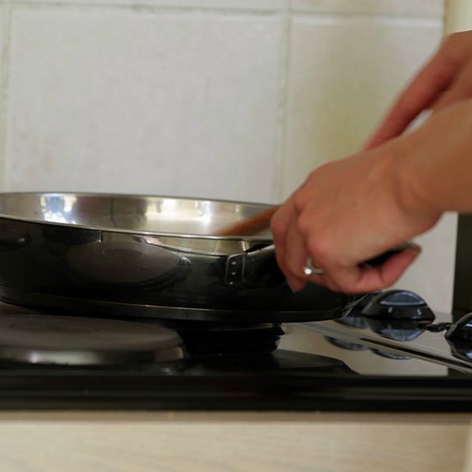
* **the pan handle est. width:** 0.026m
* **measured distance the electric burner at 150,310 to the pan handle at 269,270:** 0.084m
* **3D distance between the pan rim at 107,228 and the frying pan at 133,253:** 0.079m
